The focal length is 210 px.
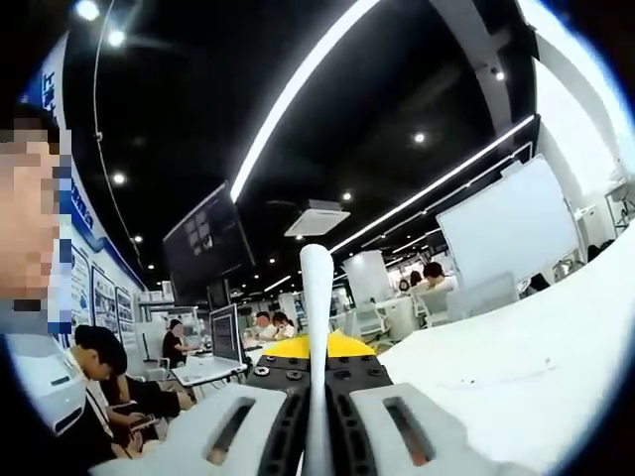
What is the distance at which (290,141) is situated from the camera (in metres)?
2.45

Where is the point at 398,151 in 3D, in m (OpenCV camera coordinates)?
(1.303, -1.461, 3.000)

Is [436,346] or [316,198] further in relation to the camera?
[316,198]

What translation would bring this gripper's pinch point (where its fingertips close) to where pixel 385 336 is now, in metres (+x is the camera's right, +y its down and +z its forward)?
(1.249, 1.739, 3.356)

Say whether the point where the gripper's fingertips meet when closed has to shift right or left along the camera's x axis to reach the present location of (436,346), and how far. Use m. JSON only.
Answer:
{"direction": "right", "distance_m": 0.454}

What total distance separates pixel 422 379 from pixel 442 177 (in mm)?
4079

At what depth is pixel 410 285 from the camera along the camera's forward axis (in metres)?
3.88

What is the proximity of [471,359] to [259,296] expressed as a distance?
579.8 cm

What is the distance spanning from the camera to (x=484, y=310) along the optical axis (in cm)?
77.1

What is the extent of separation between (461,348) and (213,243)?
1019 millimetres

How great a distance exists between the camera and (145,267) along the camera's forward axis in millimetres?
3800

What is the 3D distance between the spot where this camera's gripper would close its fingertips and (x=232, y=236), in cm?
70.7

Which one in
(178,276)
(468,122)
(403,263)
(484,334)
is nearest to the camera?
(484,334)

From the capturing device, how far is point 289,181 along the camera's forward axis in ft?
10.40

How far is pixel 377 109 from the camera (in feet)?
7.21

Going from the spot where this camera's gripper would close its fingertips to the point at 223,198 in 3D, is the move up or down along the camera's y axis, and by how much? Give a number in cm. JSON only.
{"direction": "up", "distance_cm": 22.2}

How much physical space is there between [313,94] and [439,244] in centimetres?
253.7

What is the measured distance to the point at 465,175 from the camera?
3905 millimetres

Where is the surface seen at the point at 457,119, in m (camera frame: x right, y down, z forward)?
(2.231, -1.943, 2.357)

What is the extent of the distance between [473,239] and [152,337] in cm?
495.4

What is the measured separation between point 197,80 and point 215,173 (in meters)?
1.35

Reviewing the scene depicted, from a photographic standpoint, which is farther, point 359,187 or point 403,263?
point 403,263

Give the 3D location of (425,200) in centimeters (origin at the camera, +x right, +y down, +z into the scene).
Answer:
(278.5, -104.7, 487.2)

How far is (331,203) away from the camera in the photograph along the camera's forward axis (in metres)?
3.61

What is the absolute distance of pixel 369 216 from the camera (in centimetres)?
483.7

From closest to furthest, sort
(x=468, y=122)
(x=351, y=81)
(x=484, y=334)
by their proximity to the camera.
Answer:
(x=484, y=334) → (x=351, y=81) → (x=468, y=122)

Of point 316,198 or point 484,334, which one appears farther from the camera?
point 316,198
